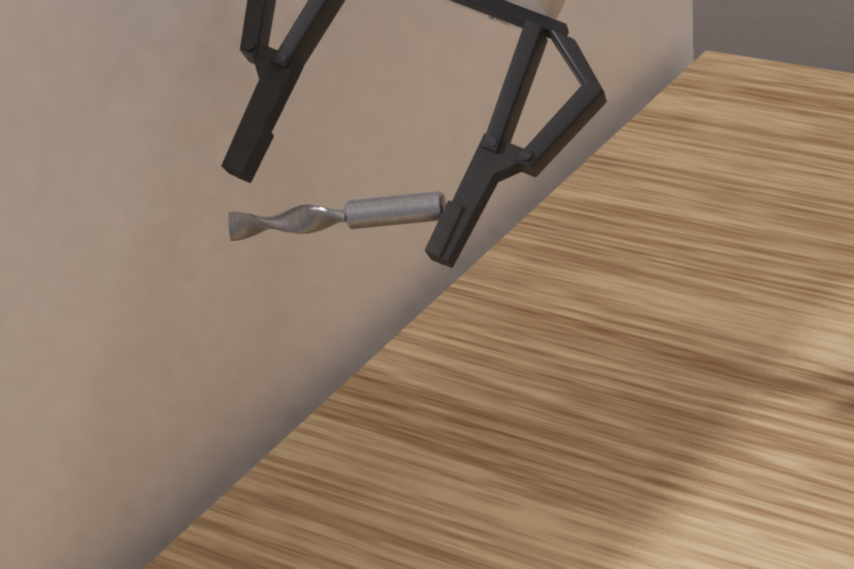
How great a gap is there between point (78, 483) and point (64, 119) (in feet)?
0.521

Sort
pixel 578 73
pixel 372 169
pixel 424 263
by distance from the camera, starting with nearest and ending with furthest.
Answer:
1. pixel 578 73
2. pixel 372 169
3. pixel 424 263

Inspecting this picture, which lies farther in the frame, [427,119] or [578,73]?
[427,119]

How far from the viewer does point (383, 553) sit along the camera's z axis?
80.3 centimetres

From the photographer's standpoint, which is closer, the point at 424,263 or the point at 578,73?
the point at 578,73

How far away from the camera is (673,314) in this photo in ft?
3.110

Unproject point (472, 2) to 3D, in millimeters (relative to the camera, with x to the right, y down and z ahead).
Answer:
(18, -114, 746)

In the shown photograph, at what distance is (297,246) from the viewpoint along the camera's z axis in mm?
886

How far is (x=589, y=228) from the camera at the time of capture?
40.61 inches

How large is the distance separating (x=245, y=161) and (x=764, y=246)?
36.2cm

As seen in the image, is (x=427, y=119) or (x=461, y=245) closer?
(x=461, y=245)

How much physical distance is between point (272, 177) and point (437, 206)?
152 mm

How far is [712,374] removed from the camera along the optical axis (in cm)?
89.8

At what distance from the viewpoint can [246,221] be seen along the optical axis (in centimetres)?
74.1

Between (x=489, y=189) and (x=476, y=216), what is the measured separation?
1.2 centimetres

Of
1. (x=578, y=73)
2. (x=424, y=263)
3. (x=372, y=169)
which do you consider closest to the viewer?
(x=578, y=73)

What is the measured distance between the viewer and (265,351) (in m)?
0.882

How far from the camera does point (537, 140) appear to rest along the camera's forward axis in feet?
2.371

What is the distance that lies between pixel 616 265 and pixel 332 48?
0.703ft

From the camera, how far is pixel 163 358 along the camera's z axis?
81.4 centimetres

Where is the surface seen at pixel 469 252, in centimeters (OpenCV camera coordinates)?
(2.4, -1.8, 103.3)

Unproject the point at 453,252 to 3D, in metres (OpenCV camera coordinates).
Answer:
(0.010, -0.012, 0.721)

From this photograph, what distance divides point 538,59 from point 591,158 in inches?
14.39
